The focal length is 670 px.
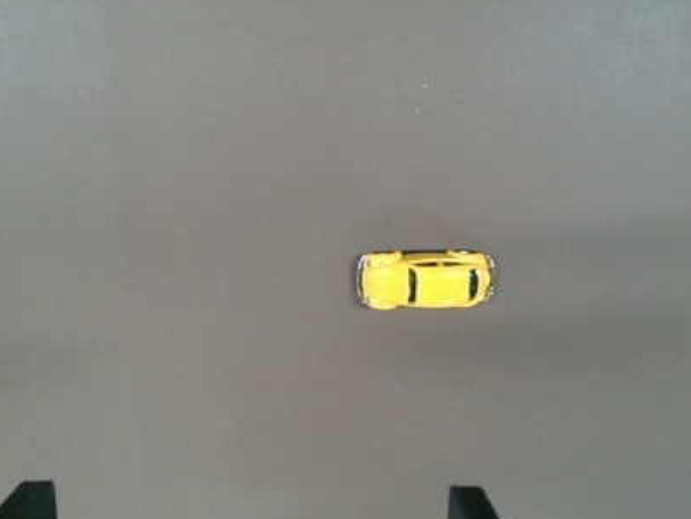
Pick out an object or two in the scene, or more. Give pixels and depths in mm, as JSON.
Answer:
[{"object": "car", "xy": [424, 280], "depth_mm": 537}]

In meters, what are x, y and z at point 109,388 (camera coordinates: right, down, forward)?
(-0.207, 0.113, 0.570)

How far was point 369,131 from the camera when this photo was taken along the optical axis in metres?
0.540

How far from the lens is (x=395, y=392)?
0.594 m

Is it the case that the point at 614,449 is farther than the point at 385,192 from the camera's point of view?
Yes

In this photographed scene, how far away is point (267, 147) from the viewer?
535 mm

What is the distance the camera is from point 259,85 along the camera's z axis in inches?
20.60

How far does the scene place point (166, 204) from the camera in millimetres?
538

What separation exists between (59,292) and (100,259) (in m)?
0.047

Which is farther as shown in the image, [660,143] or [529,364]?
[529,364]

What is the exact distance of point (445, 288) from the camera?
0.537 m

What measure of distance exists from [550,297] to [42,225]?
17.04 inches

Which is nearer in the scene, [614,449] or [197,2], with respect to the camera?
[197,2]

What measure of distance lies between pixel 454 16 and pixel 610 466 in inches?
16.71

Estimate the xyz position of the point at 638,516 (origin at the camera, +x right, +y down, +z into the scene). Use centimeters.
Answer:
(27.4, 24.1, 64.1)

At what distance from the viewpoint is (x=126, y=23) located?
19.82 inches

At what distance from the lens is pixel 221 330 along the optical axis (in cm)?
56.7

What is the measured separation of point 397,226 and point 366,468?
224mm
